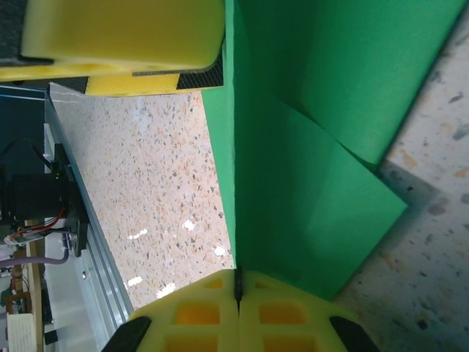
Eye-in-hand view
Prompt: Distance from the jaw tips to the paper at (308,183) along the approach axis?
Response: 0.6 cm

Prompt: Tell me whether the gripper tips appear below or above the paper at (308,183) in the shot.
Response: below

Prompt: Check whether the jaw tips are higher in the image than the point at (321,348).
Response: yes

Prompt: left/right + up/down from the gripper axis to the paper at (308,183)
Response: right: 1.9 cm, then up: 3.4 cm

